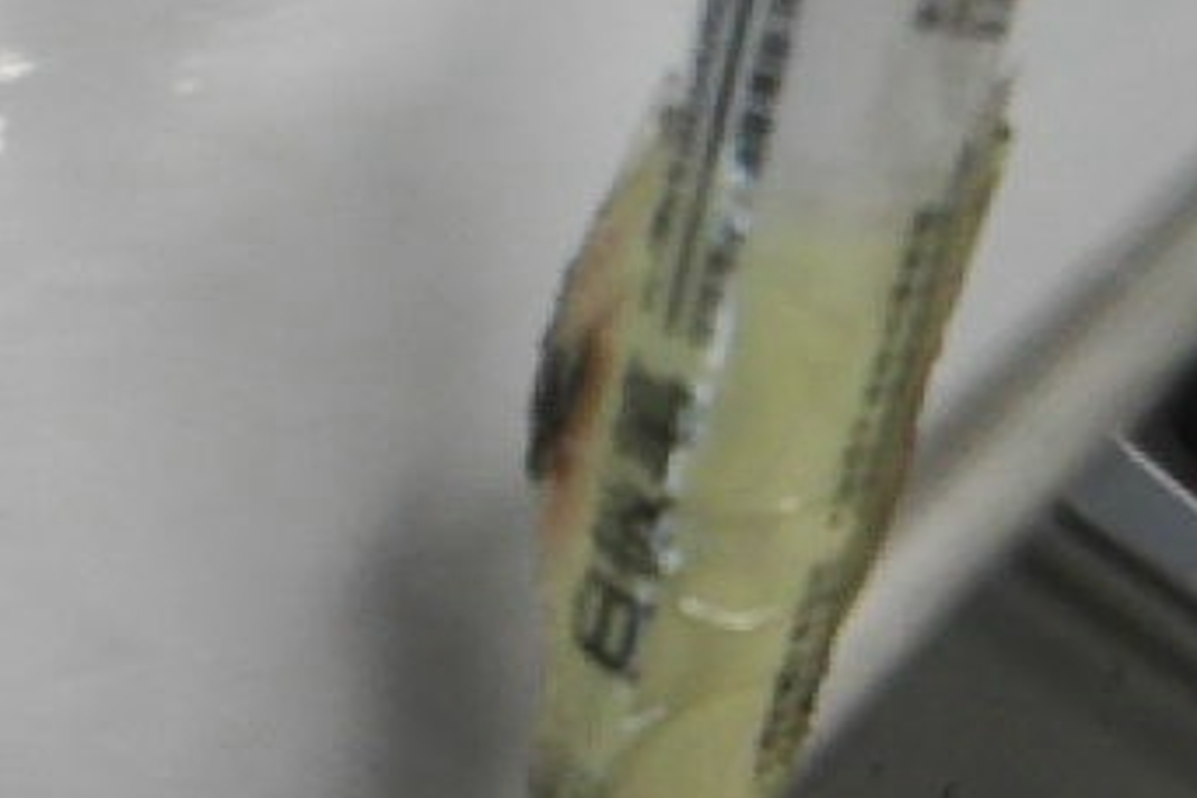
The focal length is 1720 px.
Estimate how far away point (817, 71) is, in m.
0.07
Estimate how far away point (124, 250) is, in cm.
12.4
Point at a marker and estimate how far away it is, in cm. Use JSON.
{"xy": [754, 442], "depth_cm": 8.2}
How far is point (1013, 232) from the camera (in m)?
0.19
